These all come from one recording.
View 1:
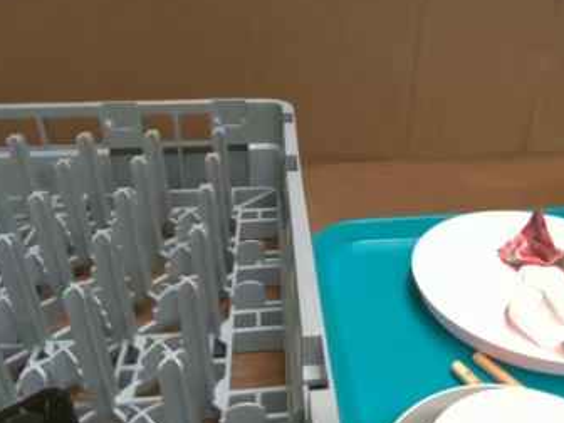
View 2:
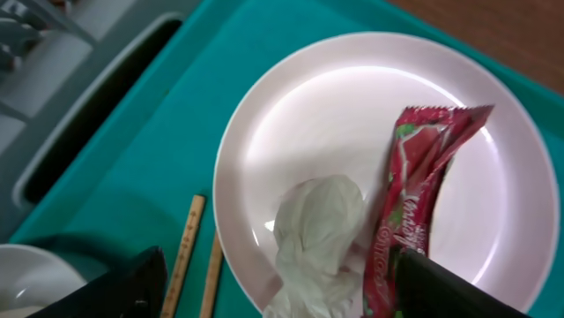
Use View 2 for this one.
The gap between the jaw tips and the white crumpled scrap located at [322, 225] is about 5.2 centimeters.
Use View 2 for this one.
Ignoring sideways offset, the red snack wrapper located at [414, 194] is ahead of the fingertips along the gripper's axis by 5.1 centimeters.
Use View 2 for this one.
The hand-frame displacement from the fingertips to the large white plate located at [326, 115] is 2.8 centimeters to the right, 2.2 centimeters up and 10.0 centimeters forward.
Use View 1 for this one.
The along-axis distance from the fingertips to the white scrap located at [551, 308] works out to 23.0 centimeters.
